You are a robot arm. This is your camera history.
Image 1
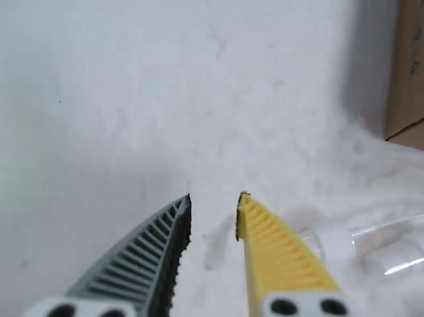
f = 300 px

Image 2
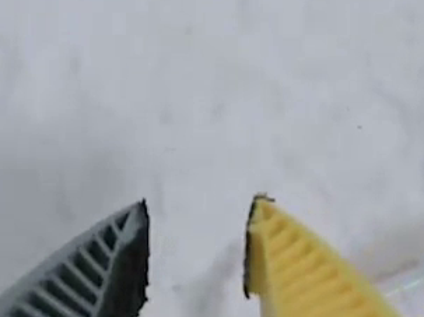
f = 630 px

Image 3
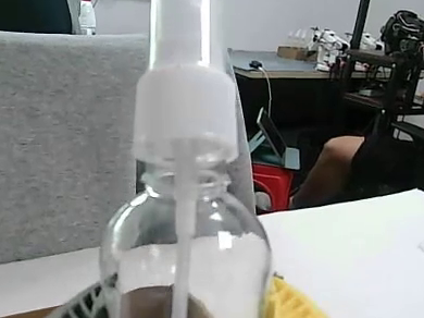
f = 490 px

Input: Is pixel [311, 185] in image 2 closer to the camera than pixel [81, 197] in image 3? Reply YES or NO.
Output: YES
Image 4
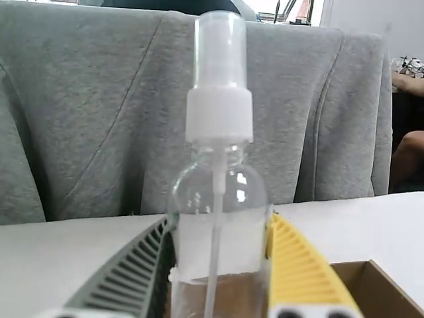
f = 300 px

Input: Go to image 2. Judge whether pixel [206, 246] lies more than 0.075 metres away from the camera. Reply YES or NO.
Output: YES
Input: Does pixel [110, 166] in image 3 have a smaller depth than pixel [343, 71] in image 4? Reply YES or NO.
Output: NO
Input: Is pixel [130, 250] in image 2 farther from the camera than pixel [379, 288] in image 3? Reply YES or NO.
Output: NO
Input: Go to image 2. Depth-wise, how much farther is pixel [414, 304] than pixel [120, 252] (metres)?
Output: 0.059 metres
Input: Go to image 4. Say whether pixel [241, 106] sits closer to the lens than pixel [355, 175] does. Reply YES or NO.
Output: YES
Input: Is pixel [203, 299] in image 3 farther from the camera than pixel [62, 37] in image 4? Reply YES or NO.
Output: NO
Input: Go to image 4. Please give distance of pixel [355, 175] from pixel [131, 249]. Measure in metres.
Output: 0.388 metres
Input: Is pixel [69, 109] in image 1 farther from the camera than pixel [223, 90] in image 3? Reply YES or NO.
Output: YES
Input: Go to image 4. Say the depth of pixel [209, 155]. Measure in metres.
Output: 0.106 metres
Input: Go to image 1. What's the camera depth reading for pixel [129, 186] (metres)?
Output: 0.186 metres
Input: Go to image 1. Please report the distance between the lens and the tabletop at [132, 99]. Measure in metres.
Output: 0.202 metres
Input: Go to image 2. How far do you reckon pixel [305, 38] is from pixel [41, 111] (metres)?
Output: 0.085 metres
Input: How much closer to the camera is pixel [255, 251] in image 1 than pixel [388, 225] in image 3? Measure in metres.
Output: 0.477 metres
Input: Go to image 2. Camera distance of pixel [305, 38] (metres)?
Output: 0.194 metres
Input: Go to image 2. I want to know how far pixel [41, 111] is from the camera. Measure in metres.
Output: 0.194 metres
